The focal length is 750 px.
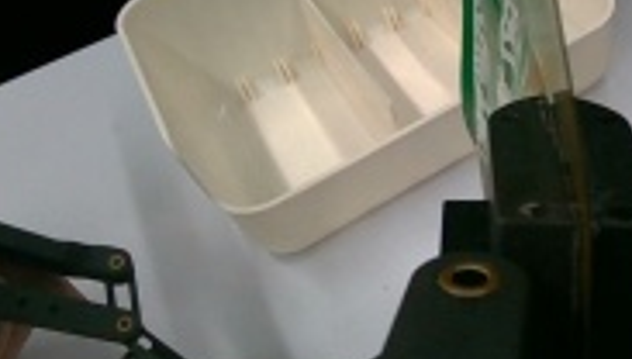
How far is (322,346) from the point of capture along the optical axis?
358 mm

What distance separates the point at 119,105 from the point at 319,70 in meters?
0.135

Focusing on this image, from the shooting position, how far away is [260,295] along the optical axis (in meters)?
0.388

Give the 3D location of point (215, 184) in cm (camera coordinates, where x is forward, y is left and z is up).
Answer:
(38.4, 4.6, -0.2)

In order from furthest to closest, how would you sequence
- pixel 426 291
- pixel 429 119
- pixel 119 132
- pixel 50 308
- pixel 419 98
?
pixel 119 132, pixel 419 98, pixel 429 119, pixel 50 308, pixel 426 291

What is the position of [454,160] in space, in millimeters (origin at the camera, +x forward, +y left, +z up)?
(393, -73, 10)

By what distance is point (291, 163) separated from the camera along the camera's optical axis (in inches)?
17.18

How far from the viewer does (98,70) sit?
548 millimetres

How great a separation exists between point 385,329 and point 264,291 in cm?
6.8

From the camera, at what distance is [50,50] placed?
1.233 m

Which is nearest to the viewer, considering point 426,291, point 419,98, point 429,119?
point 426,291

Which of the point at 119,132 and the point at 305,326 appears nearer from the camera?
the point at 305,326

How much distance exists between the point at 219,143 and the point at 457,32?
0.152 metres

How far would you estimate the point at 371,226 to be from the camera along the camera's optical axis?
392mm

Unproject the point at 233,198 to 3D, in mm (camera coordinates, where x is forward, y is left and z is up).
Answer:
(390, 39, -8)

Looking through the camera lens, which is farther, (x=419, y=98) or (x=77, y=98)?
(x=77, y=98)

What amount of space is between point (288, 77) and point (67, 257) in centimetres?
20.7

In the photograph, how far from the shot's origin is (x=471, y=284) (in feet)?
0.236

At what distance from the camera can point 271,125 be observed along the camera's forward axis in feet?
1.504

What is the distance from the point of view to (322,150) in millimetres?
434

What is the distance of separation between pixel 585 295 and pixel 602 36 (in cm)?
32.6

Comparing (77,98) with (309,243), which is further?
(77,98)

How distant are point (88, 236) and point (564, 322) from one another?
15.80 inches
